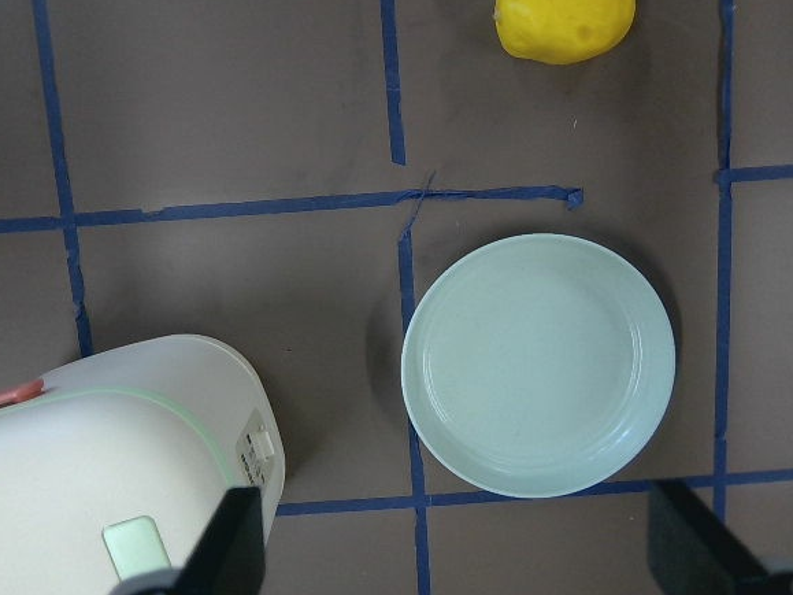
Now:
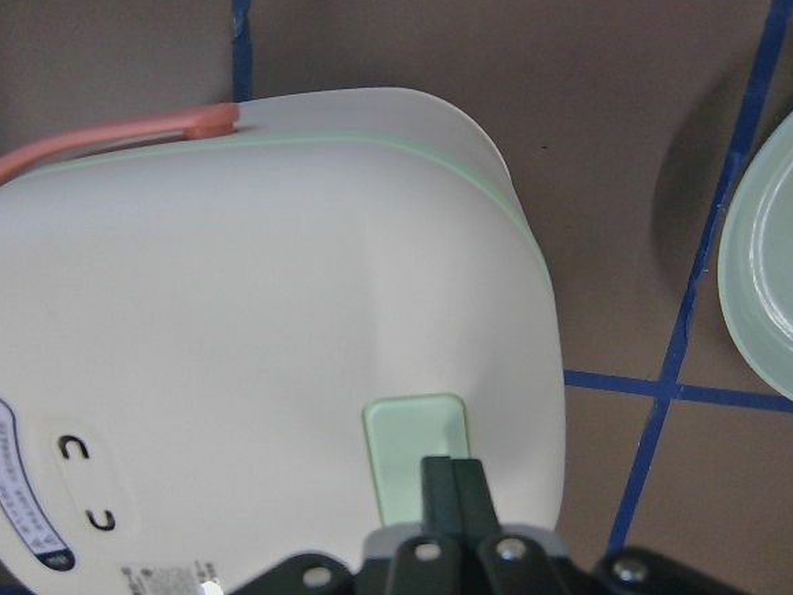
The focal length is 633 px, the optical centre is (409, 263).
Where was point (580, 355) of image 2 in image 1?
[352, 487]
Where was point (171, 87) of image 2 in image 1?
[39, 354]
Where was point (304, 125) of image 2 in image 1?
[75, 387]
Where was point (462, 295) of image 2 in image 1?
[143, 464]
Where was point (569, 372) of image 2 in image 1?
[347, 501]
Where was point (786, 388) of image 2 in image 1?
[484, 483]
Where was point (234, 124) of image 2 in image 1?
[42, 389]
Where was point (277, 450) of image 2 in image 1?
[62, 567]
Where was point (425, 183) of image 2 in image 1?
[123, 410]
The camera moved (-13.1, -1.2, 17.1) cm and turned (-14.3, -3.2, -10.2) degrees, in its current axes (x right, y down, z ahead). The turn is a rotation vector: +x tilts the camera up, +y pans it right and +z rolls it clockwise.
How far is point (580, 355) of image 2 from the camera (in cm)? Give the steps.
In image 1: (352, 487)
Lens distortion: small
Without the rotation = (352, 487) rotated by (14.3, 3.2, 10.2) degrees = (367, 311)
Shift in x = 367 - 580 = -213 px
Pixels from centre = 367 - 409 = -42 px
Depth = (focal length * move right - pixels from centre * move ahead) / shift = (633 * (-13.1) - (-42) * 17.1) / (-213) = (-8292.3 - (-718.2)) / (-213) = -7574.1 / (-213) = 35.6 cm
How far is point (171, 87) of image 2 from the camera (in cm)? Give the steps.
In image 1: (39, 354)
Lens distortion: small
Without the rotation = (39, 354) rotated by (14.3, 3.2, 10.2) degrees = (86, 133)
Shift in x = 86 - 171 = -85 px
Pixels from centre = 86 - 409 = -323 px
Depth = (focal length * move right - pixels from centre * move ahead) / shift = (633 * (-13.1) - (-323) * 17.1) / (-85) = (-8292.3 - (-5523.3)) / (-85) = -2769 / (-85) = 32.6 cm
